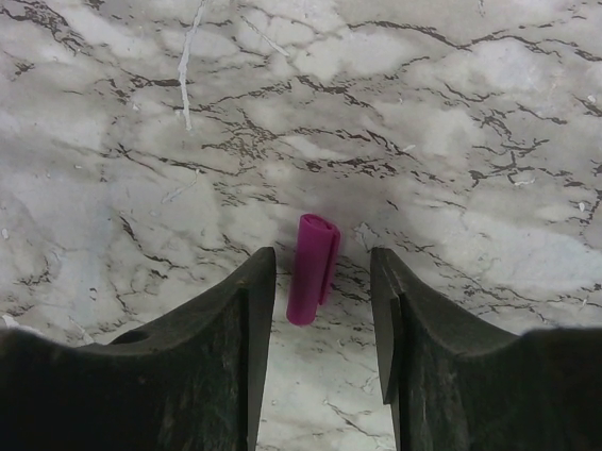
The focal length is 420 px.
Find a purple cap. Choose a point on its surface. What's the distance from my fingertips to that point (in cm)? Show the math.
Where the fingertips would meet: pixel (323, 255), depth ≈ 14.9 cm
Purple cap: pixel (317, 234), depth ≈ 14.3 cm
Ahead = object depth - fingertip depth = 14.3 - 14.9 = -0.6 cm
Right of the fingertips ≈ -0.2 cm
Down from the fingertips ≈ -0.8 cm
Total distance = √(ahead² + right² + down²) = √((-0.6)² + (-0.2)² + (-0.8)²) = 1.0 cm
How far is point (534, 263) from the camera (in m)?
0.15
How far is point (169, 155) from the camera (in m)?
0.15
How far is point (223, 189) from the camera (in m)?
0.15
